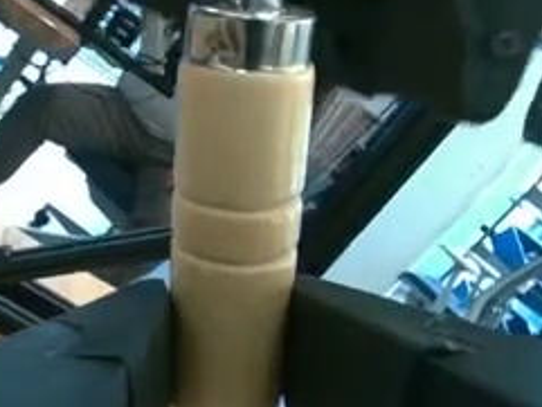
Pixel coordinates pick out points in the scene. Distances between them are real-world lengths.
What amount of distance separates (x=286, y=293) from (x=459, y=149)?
4.472 m

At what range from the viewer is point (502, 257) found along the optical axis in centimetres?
462.2

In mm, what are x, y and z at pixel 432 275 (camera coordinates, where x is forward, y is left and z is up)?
(4290, -883, -402)

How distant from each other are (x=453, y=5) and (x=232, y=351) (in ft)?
0.315

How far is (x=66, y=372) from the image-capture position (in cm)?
6.3

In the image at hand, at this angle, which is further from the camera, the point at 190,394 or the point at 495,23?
the point at 495,23

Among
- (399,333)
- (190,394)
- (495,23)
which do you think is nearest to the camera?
(399,333)

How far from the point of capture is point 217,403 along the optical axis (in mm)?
101

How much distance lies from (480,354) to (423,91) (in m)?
0.107

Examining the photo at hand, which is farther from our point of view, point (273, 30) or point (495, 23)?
point (495, 23)

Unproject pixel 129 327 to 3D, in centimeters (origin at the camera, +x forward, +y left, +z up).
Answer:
(8.5, 1.7, -1.5)

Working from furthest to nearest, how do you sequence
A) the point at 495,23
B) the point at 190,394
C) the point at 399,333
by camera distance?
the point at 495,23 > the point at 190,394 > the point at 399,333

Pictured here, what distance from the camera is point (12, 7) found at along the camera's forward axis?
1.681 m

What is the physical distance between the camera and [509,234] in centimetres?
462.7

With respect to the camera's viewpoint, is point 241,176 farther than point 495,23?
No

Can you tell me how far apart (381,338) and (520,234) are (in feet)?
15.693

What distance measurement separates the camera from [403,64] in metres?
0.165

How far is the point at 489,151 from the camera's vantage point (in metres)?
4.448

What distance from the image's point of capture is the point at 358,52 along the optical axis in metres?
0.165

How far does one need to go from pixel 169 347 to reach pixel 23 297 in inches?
21.89

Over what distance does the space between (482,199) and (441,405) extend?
4.606 m

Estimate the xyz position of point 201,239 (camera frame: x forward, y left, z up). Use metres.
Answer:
(0.095, 0.009, -0.005)

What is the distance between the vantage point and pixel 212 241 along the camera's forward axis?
0.311 ft
